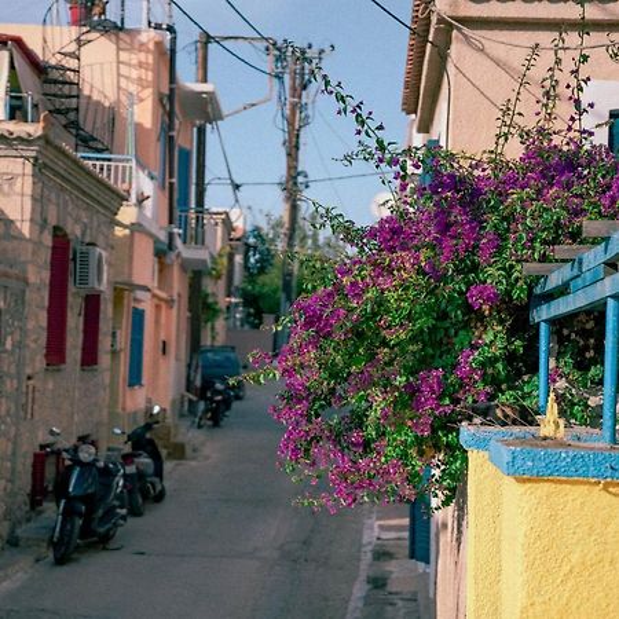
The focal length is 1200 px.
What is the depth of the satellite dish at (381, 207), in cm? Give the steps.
Opposite edges: (381, 192), (381, 218)
Actual size ≈ 14.6 cm
Size in pixels = 218 − 192 = 26 px
Distance = focal length × actual size ÷ size in pixels = 1200 × 14.6 ÷ 26 = 673.8 cm
